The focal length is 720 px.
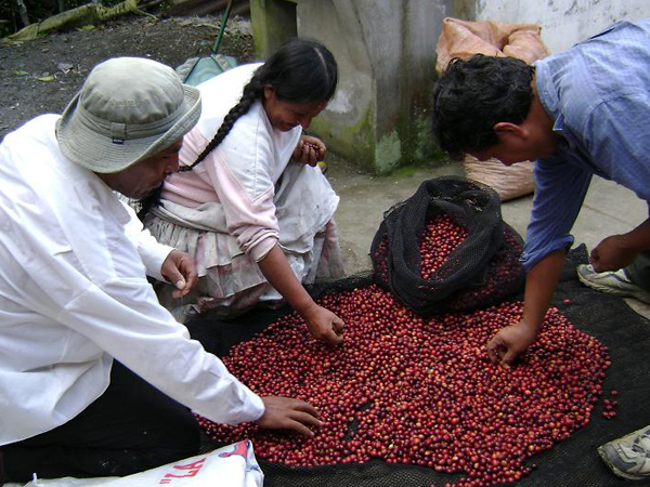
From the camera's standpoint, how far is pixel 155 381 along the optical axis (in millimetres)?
1925

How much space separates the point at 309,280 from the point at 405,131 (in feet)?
5.35

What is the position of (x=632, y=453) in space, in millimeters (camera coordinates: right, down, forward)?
(937, 643, 2232)

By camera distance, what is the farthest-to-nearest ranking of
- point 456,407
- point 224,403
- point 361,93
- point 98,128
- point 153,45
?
point 153,45
point 361,93
point 456,407
point 224,403
point 98,128

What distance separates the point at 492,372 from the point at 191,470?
1149mm

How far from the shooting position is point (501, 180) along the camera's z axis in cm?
397

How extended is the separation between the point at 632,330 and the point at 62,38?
18.0ft

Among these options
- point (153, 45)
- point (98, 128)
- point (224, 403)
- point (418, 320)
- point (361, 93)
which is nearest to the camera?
point (98, 128)

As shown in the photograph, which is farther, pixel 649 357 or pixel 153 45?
pixel 153 45

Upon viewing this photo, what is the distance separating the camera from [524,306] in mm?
2620

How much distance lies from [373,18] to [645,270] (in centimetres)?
200

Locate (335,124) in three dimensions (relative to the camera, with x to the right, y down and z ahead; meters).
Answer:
(0.07, -0.77, 4.65)

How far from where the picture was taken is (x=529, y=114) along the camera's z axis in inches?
80.0

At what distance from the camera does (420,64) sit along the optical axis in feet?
14.2

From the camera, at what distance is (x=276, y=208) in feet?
9.89

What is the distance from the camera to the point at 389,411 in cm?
250

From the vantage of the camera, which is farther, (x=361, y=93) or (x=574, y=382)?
(x=361, y=93)

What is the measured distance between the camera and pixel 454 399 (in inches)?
99.6

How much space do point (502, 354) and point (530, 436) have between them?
1.26 feet

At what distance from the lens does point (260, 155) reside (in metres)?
2.63

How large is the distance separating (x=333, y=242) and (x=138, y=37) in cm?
389

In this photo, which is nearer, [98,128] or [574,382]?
[98,128]

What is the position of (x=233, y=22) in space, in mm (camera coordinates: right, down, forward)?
(-855, -2069, 6674)
